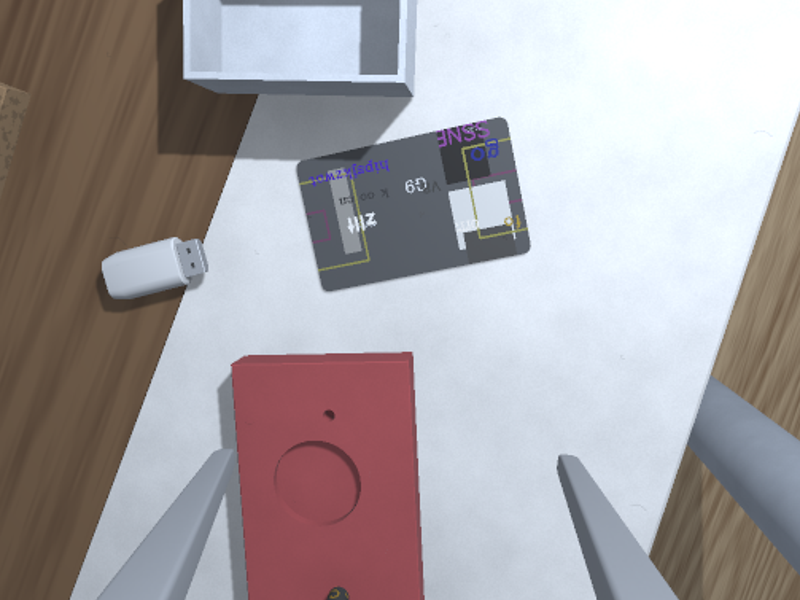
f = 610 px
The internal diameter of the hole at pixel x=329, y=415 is 0.5 centimeters.
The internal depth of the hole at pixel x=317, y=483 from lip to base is 0.4 centimeters.
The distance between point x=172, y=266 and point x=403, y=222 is 9.4 centimeters.
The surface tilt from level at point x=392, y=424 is 0 degrees.
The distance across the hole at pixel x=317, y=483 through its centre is 3.6 centimeters.
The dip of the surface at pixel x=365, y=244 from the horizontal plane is 0 degrees.
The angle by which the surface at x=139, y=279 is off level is 2 degrees.
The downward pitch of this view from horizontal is 78 degrees.
